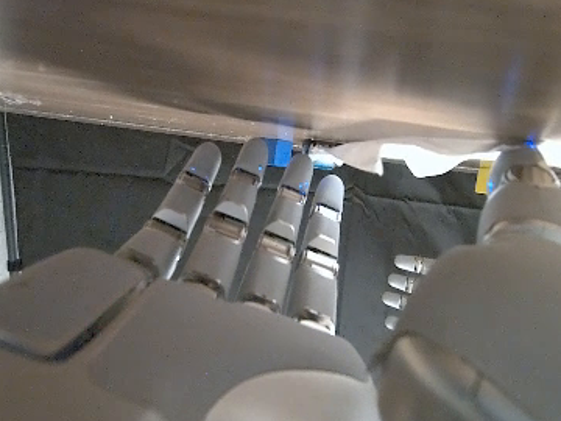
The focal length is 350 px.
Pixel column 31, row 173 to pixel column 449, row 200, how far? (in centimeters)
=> 91 cm
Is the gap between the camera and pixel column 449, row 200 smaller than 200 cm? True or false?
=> true
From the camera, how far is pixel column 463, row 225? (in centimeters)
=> 74 cm
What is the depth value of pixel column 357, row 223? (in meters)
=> 0.75 m
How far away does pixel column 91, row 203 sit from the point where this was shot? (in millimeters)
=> 779 mm
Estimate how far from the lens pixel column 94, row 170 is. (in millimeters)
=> 767 mm
